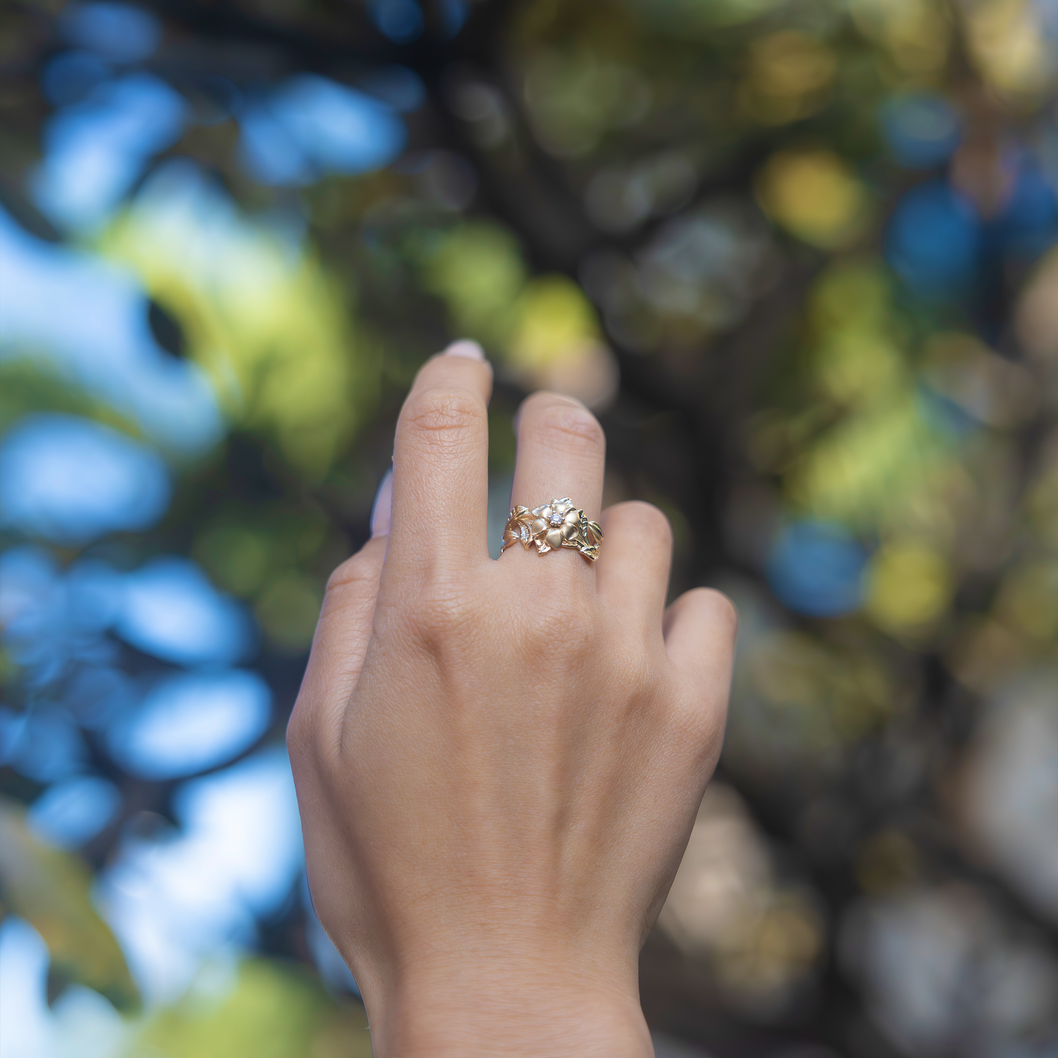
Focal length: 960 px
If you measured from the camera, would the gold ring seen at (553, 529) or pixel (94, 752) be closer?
The gold ring seen at (553, 529).
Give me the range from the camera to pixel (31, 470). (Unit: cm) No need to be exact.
28 centimeters.
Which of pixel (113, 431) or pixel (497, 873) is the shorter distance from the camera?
Pixel (497, 873).
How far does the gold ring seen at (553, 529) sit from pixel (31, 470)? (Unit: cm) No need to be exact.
17 centimeters.
